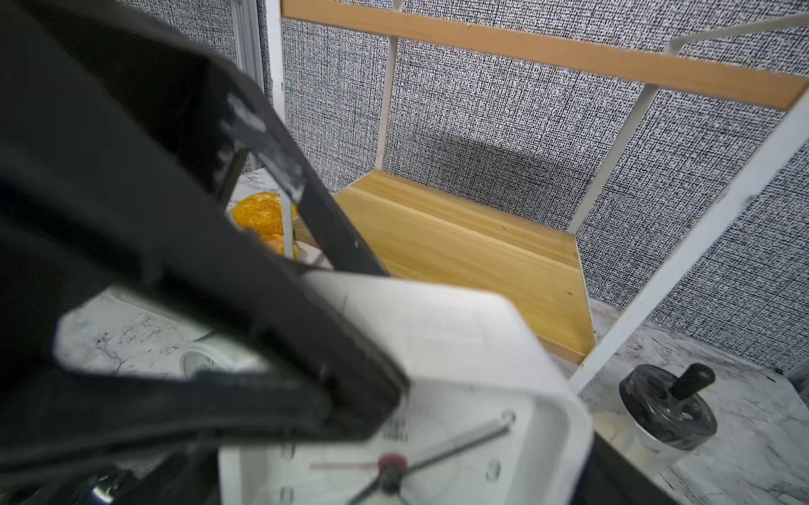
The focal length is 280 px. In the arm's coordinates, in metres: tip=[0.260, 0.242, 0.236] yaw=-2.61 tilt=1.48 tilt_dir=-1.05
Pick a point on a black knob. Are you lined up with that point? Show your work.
Black knob: pixel (697, 377)
Where the gripper would land if lowered vertically: (376, 499)
Error right in the picture: about 0.270 m
Error up in the picture: about 0.098 m
Picture right, in the arm's axes = (cos(yaw), sin(yaw)) = (cos(-2.61), sin(-2.61)) = (-0.862, -0.507)
Picture up, in the arm's axes = (-sin(yaw), cos(yaw)) = (0.507, -0.862)
Move = error right * picture right + error up * picture up = 0.270 * (-0.862, -0.507) + 0.098 * (0.507, -0.862) = (-0.183, -0.221) m
New position = tip + move = (0.260, 0.242) + (-0.183, -0.221) = (0.077, 0.021) m
Length of the move = sqrt((-0.183)^2 + (-0.221)^2) = 0.287 m
Lined up (within 0.02 m)? 0.287 >= 0.02, so no
